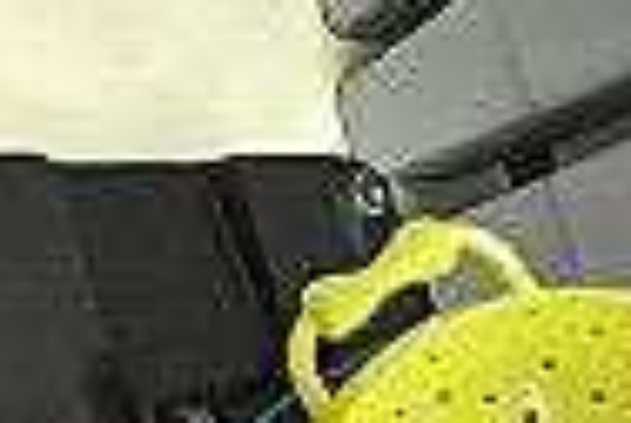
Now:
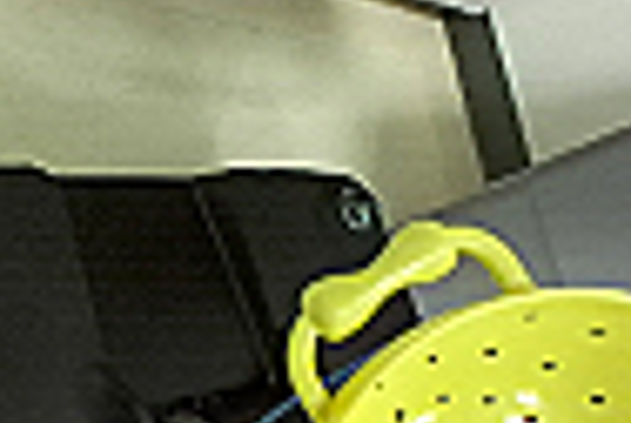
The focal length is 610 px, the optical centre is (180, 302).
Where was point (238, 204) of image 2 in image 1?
[246, 191]
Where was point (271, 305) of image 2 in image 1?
[278, 291]
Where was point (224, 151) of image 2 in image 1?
[232, 136]
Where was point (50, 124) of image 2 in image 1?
[54, 110]
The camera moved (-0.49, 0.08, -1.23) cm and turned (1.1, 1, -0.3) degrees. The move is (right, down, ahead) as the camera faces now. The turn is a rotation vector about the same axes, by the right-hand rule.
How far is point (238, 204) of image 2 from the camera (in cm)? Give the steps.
Match in image 1: (246, 191)
Lens distortion: small
With the camera's turn undone = (246, 191) rotated by (-1.1, -1, 0.3) degrees = (236, 204)
Parallax in x = 236 − 238 = -2 px, too small to triangulate
Estimated depth ≈ 63.5 cm
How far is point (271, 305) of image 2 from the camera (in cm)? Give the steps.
Match in image 1: (278, 291)
Lens distortion: small
With the camera's turn undone = (278, 291) rotated by (-1.1, -1, 0.3) degrees = (267, 303)
Parallax in x = 267 − 271 = -4 px, too small to triangulate
Estimated depth ≈ 61.1 cm
